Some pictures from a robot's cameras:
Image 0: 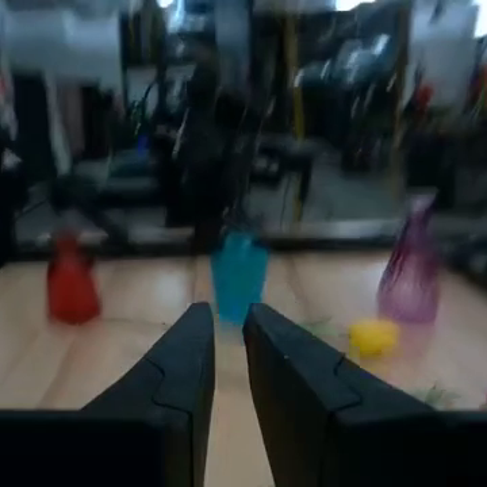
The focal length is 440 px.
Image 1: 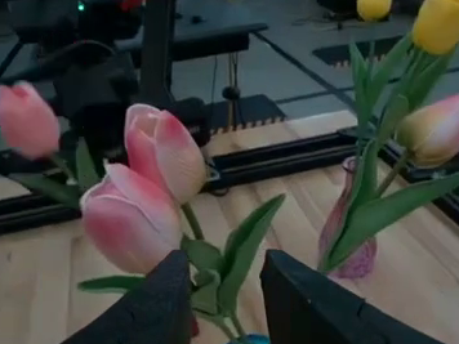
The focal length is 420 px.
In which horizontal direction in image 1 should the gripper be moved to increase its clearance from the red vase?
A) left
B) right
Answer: A
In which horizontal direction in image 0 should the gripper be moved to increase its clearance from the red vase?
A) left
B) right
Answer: B
